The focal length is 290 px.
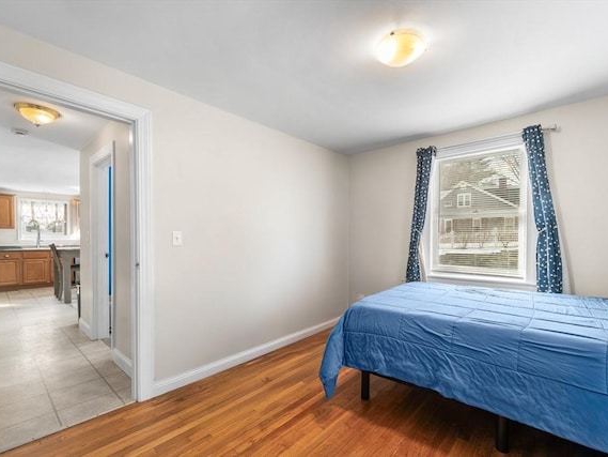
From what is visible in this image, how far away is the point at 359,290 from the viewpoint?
4.11 m

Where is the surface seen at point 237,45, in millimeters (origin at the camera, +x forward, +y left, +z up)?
(1781, 406, 1131)

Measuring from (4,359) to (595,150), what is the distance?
5915mm

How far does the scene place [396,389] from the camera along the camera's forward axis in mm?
2317

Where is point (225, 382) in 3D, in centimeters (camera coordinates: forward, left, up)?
(247, 66, -132)

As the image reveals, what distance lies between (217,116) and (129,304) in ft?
6.19

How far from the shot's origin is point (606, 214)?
7.71 ft

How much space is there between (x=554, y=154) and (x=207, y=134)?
322cm

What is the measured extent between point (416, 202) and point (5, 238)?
30.5 ft

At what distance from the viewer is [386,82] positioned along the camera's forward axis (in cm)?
220

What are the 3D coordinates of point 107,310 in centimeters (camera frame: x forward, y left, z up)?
(357, 239, -100)

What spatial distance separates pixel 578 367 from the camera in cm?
133

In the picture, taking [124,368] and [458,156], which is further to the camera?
[458,156]

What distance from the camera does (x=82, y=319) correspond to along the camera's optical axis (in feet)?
12.6

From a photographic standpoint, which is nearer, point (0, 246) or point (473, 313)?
point (473, 313)

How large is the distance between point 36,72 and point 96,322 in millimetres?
2837

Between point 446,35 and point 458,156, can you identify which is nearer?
point 446,35

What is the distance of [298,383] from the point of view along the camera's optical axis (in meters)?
2.42

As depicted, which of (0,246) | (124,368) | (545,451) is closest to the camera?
(545,451)

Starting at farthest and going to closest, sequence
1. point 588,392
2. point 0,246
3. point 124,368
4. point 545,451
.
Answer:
point 0,246 → point 124,368 → point 545,451 → point 588,392

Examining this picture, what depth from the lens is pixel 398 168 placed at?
3.66 m

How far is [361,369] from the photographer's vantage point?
207cm

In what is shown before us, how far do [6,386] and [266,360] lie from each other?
2114 millimetres
